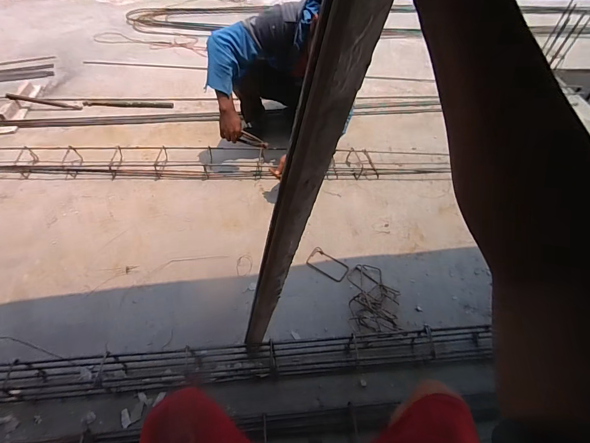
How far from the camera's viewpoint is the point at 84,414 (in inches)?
37.41

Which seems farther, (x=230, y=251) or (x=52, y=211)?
(x=52, y=211)

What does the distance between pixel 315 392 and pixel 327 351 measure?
0.121 m

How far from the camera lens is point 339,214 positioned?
1.450 meters

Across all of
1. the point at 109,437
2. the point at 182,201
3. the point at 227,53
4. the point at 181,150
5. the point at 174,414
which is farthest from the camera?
the point at 181,150

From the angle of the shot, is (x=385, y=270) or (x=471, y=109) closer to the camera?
(x=471, y=109)

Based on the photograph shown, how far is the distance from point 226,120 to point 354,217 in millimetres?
733

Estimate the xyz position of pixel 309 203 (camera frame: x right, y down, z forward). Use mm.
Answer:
(22, -26, 466)

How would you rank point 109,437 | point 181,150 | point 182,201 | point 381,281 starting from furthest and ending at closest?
1. point 181,150
2. point 182,201
3. point 381,281
4. point 109,437

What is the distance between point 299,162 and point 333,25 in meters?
0.142

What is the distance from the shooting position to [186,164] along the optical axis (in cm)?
168.5

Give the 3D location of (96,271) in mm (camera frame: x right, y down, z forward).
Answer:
(-800, 201, 1281)

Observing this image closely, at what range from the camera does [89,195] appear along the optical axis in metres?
1.564

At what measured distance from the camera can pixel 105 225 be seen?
4.672 ft

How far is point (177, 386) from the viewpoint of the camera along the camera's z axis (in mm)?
974

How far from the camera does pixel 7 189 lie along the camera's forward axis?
1.636m

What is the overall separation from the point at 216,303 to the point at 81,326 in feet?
1.589

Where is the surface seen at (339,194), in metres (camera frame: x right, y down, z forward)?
(0.214, -0.131, 1.533)

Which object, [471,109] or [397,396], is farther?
[397,396]

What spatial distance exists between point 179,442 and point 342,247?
927 millimetres

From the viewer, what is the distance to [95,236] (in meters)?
1.391

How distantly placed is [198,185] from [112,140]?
0.708 meters

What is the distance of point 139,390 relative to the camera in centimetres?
97.1
